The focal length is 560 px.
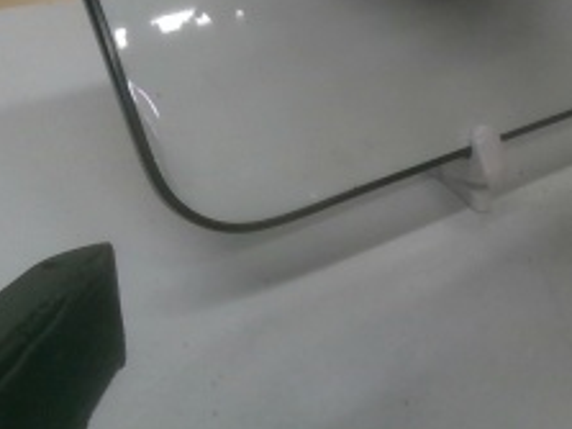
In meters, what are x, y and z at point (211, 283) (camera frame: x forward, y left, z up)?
(0.203, 0.027, -0.025)

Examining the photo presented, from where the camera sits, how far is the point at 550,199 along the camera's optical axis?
0.771ft

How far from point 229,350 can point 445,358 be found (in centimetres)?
7.1

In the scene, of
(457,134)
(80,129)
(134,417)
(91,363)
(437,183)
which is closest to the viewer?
(91,363)

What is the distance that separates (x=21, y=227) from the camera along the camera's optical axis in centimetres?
22.4

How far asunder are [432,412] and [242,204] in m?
0.089

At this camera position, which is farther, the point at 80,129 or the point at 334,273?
the point at 80,129

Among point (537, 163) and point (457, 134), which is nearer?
point (457, 134)

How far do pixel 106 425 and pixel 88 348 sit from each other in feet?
0.308

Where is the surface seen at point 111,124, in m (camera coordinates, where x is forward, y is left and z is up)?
(0.272, 0.083, 0.043)

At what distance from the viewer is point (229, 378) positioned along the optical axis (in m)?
0.175

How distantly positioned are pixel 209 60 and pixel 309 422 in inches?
4.60

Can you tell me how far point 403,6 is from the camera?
204 mm

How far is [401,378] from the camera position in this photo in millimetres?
174

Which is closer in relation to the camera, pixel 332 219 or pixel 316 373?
pixel 316 373

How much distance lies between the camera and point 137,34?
0.174m

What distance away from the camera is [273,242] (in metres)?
0.217

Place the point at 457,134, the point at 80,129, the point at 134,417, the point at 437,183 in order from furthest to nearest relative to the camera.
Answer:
1. the point at 80,129
2. the point at 437,183
3. the point at 457,134
4. the point at 134,417

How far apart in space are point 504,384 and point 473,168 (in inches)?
3.38

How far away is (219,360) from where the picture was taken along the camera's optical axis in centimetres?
18.0

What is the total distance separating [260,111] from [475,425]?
0.120 meters

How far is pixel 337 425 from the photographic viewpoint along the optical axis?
0.537 feet

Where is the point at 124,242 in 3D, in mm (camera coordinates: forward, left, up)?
(218, 62, -11)
